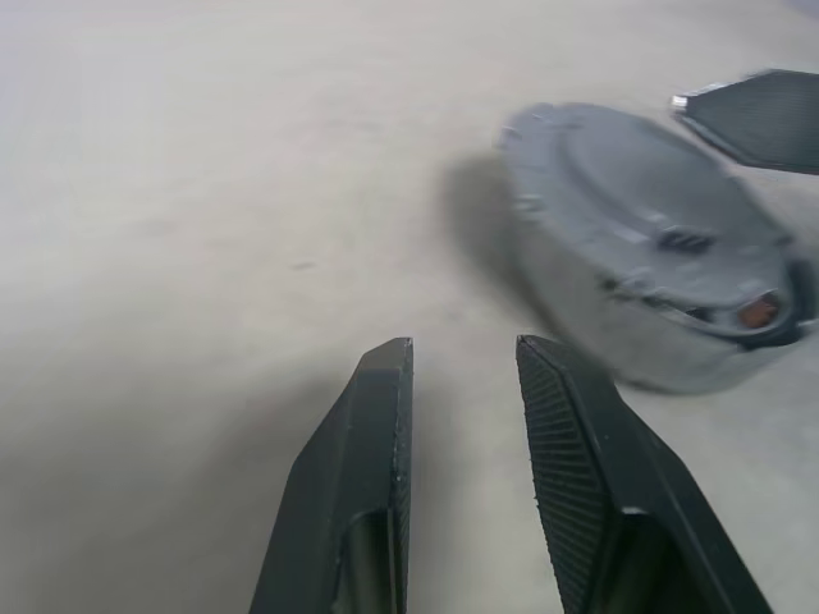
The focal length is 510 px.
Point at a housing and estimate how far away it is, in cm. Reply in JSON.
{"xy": [641, 331], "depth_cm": 12.4}
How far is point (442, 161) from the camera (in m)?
0.186
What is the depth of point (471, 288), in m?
0.152
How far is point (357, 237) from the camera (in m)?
0.155
